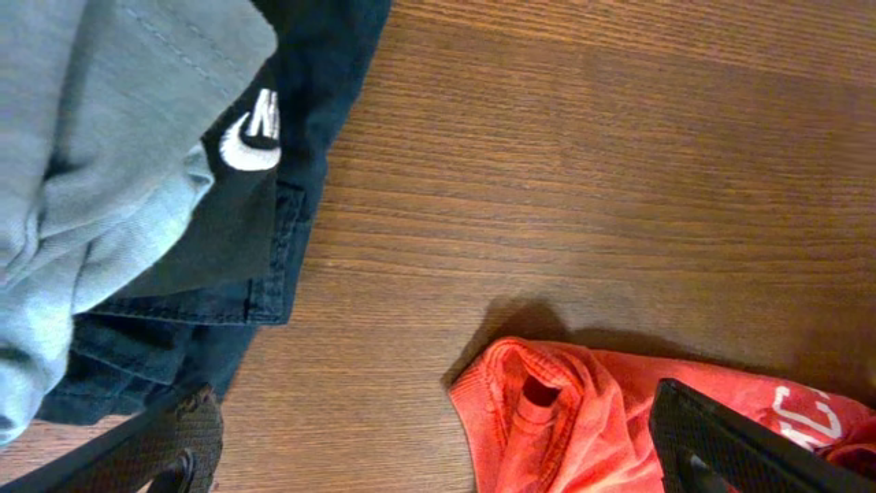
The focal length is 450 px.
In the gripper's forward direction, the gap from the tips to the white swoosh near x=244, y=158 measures 5.6 cm.
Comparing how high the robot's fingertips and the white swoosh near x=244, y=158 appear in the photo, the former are lower.
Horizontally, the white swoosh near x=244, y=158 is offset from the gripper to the left.
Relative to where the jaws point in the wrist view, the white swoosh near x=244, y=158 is 3.9 cm up.
